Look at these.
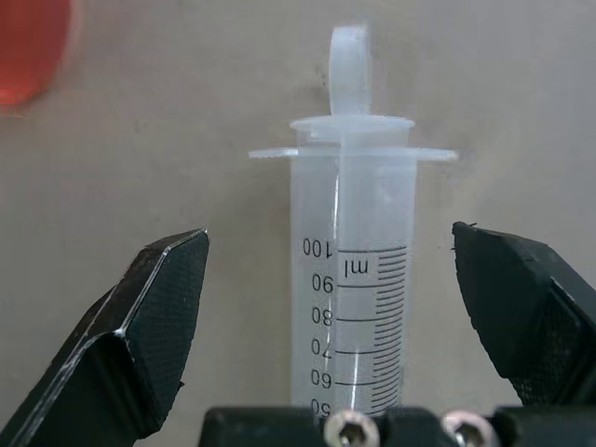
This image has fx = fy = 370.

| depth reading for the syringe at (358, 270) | 110 mm |
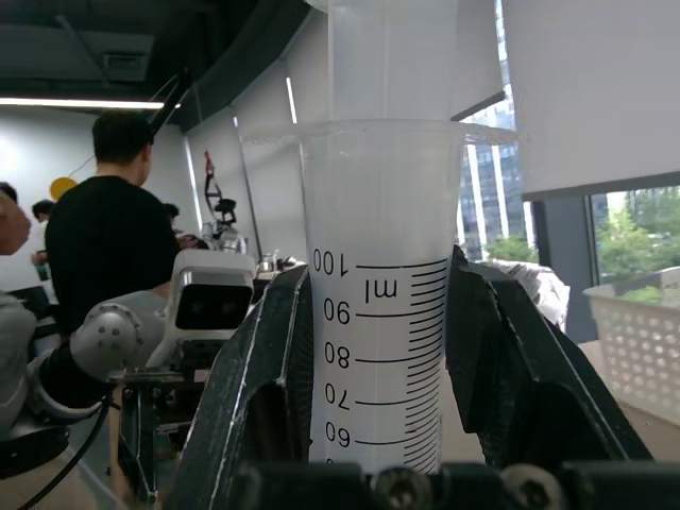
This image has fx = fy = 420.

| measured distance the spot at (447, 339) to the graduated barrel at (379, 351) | 16 mm |
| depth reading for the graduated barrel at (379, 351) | 89 mm |
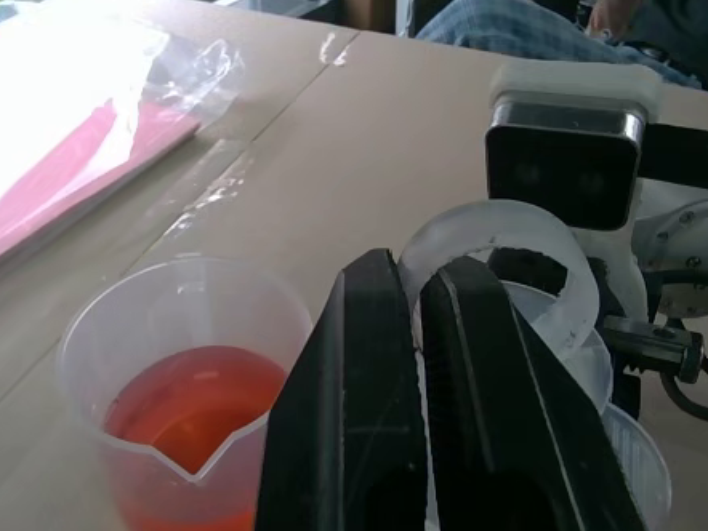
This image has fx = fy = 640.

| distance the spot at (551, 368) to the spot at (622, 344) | 146 mm |
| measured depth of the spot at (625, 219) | 192 mm |
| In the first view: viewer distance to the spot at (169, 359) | 75 mm |
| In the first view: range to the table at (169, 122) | 138 mm |
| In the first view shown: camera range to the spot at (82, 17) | 141 mm |
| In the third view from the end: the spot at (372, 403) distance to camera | 112 mm |
